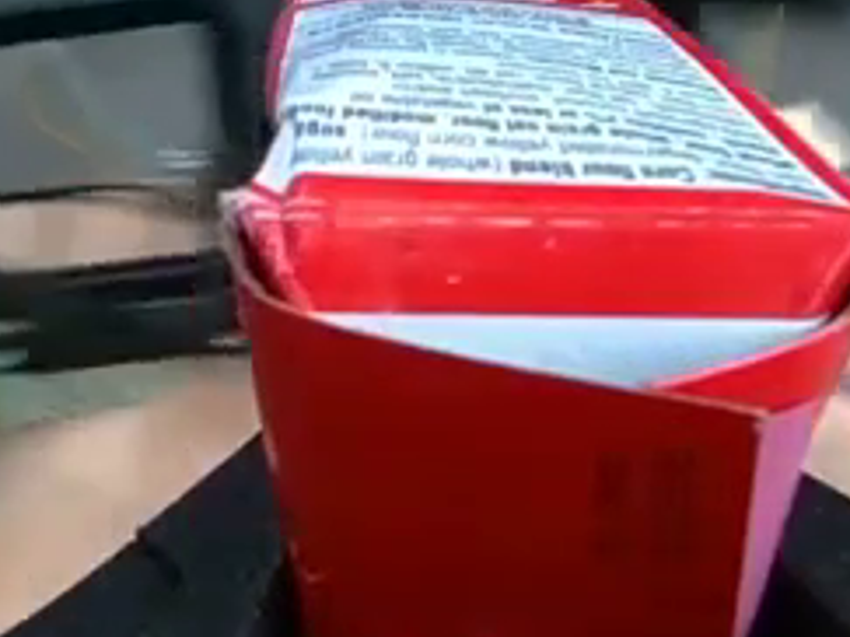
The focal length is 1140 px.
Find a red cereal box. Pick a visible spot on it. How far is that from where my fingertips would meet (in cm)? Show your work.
Where the fingertips would meet: pixel (495, 438), depth ~ 10.9 cm
Red cereal box: pixel (568, 271), depth ~ 6.0 cm
Forward = object depth - fingertip depth = 6.0 - 10.9 = -4.9 cm
Right of the fingertips ~ -0.1 cm
Down from the fingertips ~ -1.7 cm
Total distance = sqrt(forward**2 + right**2 + down**2) = sqrt((-4.9)**2 + (-0.1)**2 + (-1.7)**2) = 5.2 cm
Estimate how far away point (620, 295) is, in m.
0.060
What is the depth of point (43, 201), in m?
0.812
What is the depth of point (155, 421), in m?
0.651
